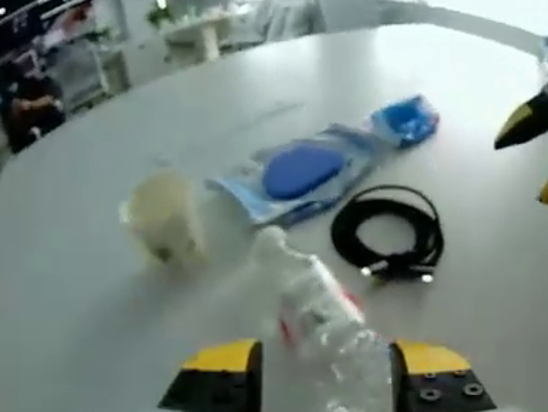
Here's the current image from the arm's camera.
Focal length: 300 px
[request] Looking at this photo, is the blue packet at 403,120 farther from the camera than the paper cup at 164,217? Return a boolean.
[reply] true
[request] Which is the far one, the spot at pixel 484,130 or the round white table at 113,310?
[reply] spot at pixel 484,130
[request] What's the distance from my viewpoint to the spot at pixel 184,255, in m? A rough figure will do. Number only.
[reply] 0.27
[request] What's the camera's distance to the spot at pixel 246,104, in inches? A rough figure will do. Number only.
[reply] 23
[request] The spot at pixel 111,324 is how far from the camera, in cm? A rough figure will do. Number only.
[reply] 25
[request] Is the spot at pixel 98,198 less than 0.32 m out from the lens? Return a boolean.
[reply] false
